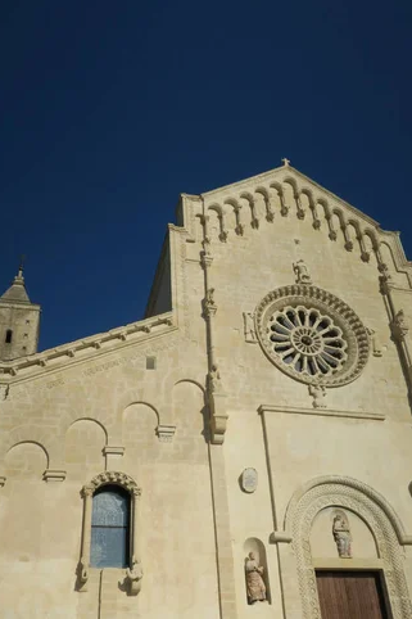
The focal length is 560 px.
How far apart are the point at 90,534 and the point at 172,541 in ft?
6.43

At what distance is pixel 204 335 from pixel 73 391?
4.38 m

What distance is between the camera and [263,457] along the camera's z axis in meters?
15.4

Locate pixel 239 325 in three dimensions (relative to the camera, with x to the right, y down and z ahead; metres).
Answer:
(1.05, 0.51, 17.77)

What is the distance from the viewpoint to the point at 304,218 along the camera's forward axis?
21.6m

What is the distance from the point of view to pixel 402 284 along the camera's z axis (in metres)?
21.1

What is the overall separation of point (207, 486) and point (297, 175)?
13.2 m

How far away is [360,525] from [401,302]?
8.57 metres

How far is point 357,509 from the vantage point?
50.5 feet

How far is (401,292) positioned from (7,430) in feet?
47.4

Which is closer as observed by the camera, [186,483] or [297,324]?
[186,483]

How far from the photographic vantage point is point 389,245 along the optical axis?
73.0 ft

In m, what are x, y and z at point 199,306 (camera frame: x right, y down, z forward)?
(-0.20, -0.10, 17.75)

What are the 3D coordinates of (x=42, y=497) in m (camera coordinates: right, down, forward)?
(-3.83, 4.42, 13.02)

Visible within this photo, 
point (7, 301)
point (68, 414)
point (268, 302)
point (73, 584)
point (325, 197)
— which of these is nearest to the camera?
point (73, 584)

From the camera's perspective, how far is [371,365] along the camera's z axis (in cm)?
1847

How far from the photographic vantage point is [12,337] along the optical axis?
133ft

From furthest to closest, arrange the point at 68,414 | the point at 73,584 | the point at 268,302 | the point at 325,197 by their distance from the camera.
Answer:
the point at 325,197, the point at 268,302, the point at 68,414, the point at 73,584

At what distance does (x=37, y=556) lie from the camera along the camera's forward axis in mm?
12212

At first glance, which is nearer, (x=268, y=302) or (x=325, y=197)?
(x=268, y=302)

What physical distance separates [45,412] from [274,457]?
6.23 metres

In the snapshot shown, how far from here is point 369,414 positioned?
17.0m

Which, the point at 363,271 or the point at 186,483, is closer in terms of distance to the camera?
the point at 186,483
